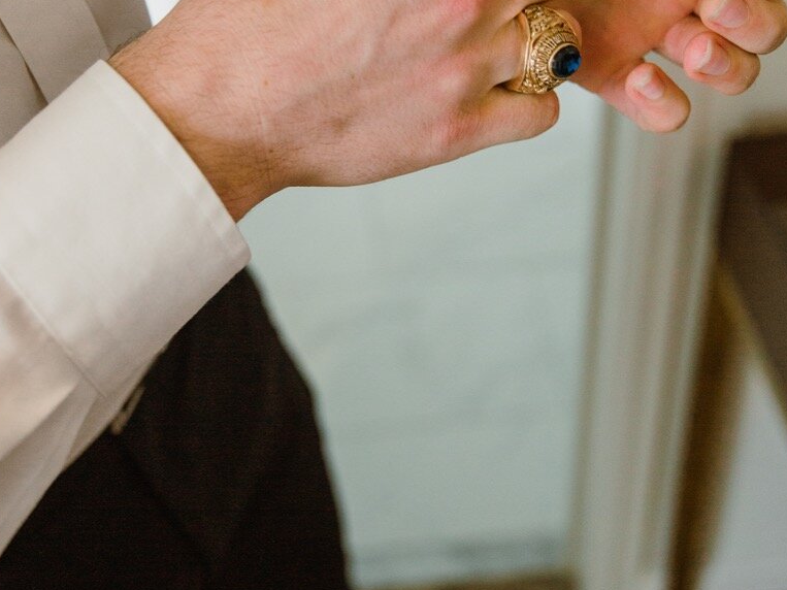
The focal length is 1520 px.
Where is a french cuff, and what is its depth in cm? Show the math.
Pixel: (102, 228)
Edges: (50, 104), (158, 352)
Size in pixels = √((158 - 50)² + (352 - 104)²) = 270 px
Actual size ≈ 9.3 cm
Distance = focal length · actual size / size in pixels = 1520 · 9.3 / 270 = 52.4 cm
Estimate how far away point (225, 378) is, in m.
0.75
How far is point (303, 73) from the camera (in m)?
0.53
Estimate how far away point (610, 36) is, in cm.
66.0
